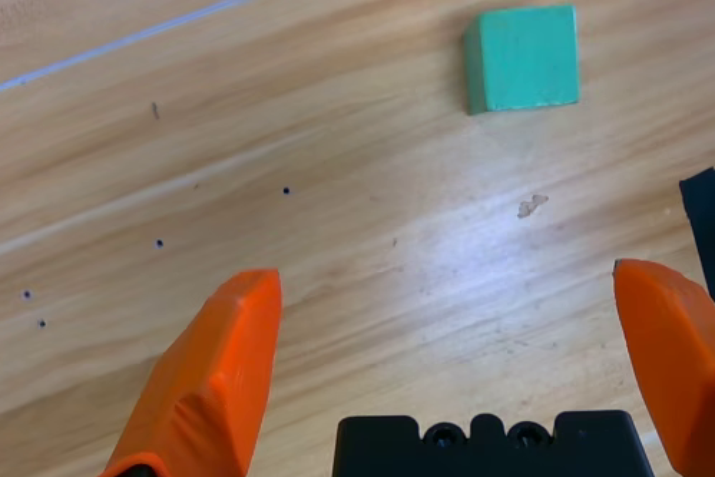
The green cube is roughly 5cm across.
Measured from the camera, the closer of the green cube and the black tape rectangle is the green cube.
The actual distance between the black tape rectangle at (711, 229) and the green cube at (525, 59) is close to 14cm.
